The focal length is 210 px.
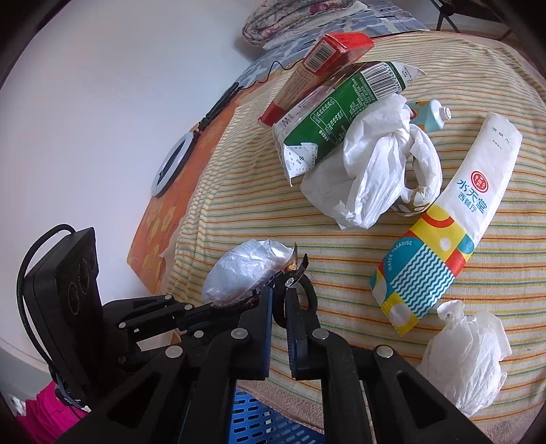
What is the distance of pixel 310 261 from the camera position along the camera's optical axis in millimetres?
155

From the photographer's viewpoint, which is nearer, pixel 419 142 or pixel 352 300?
pixel 419 142

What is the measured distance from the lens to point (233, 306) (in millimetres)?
144

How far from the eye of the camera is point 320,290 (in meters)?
0.142

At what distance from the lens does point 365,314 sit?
116 millimetres

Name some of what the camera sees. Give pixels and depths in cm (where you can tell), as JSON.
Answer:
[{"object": "tube", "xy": [430, 115], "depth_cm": 9.7}, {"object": "colourful paper bag", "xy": [443, 239], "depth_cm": 8.5}, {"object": "red box", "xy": [314, 68], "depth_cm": 12.5}, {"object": "wrapper", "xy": [238, 269], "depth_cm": 14.0}, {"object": "small white plastic bag", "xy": [468, 358]}, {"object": "ring light", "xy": [170, 164]}]

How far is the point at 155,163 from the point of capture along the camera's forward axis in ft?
2.372

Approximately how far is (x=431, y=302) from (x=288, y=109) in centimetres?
20.2

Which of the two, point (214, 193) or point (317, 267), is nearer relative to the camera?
point (317, 267)

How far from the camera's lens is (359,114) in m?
0.108

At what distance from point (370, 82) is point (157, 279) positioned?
42.7 cm

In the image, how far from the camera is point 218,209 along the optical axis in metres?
0.267

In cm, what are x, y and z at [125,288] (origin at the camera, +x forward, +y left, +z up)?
(66.5, 59.2, -20.3)

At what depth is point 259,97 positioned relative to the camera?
14.22 inches

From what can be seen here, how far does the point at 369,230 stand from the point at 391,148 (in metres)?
0.058

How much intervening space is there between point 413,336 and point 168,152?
943 mm

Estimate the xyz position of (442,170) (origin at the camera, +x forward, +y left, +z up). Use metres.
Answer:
(0.111, -0.122, 0.049)
